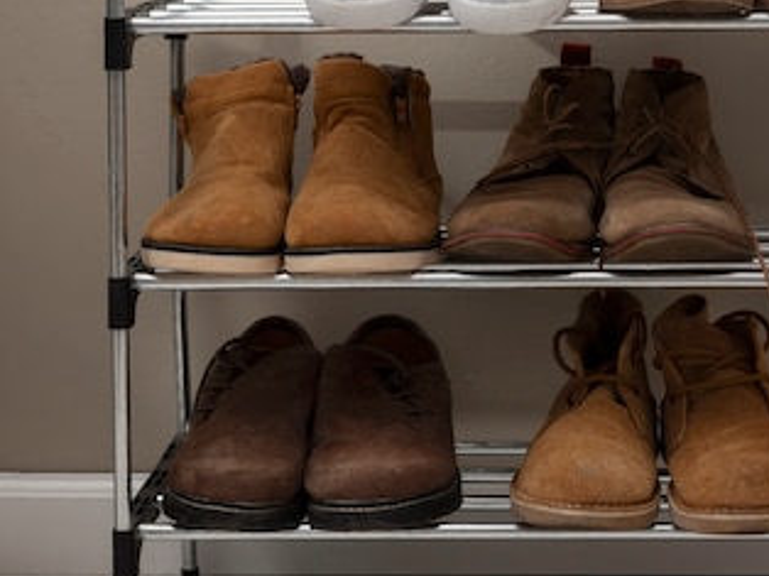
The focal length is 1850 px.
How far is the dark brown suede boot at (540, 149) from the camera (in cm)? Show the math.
Opposite edges: (564, 48), (528, 264)
Real span ≈ 21.6 cm
Span in pixels = √((564 − 528)² + (264 − 48)²) = 219 px
Distance from the camera = focal length × real span ÷ span in pixels = 1850 × 21.6 ÷ 219 = 182.5 cm
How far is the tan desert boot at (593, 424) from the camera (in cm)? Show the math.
Opposite edges: (591, 291), (590, 530)
Real span ≈ 22.0 cm
Span in pixels = √((591 − 590)² + (530 − 291)²) = 239 px
Distance from the camera = focal length × real span ÷ span in pixels = 1850 × 22.0 ÷ 239 = 170.3 cm
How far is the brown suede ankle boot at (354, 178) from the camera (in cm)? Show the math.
Opposite edges: (354, 55), (354, 275)
Real span ≈ 21.0 cm
Span in pixels = 275 − 55 = 220 px
Distance from the camera = focal length × real span ÷ span in pixels = 1850 × 21.0 ÷ 220 = 176.6 cm
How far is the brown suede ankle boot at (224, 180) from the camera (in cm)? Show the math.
Opposite edges: (243, 65), (213, 275)
Real span ≈ 20.5 cm
Span in pixels = √((243 − 213)² + (275 − 65)²) = 212 px
Distance from the camera = focal length × real span ÷ span in pixels = 1850 × 20.5 ÷ 212 = 178.9 cm
